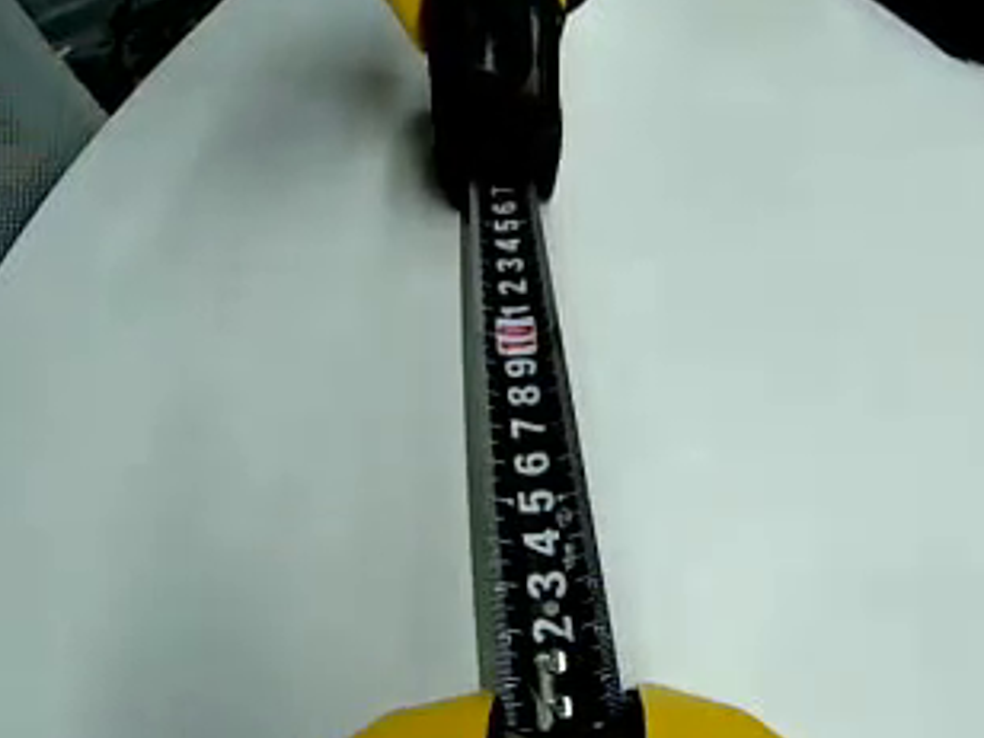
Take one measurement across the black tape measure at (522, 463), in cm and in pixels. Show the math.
True size ≈ 2.5 cm
Opposite edges: (471, 473), (578, 454)
Size in the image = √((578 − 471)² + (473 − 454)²) = 109 px
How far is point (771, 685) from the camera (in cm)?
12.9
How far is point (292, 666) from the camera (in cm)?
13.0
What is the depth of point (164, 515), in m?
0.15
